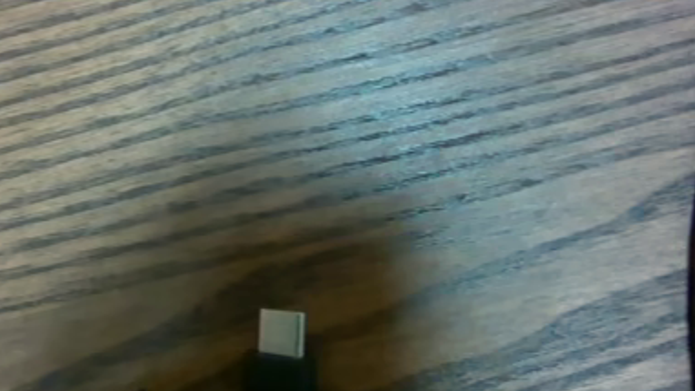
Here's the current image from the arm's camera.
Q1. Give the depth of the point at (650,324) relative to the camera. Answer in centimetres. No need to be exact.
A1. 10 centimetres

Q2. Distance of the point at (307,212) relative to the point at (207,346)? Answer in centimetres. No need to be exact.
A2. 3 centimetres

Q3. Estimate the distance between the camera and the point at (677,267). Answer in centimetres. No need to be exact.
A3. 11 centimetres

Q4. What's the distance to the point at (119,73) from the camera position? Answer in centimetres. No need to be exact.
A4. 10 centimetres

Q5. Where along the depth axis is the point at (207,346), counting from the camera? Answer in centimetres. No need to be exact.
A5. 10 centimetres

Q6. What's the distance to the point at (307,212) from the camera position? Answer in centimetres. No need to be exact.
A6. 10 centimetres

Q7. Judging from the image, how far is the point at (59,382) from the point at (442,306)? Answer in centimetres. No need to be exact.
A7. 7 centimetres

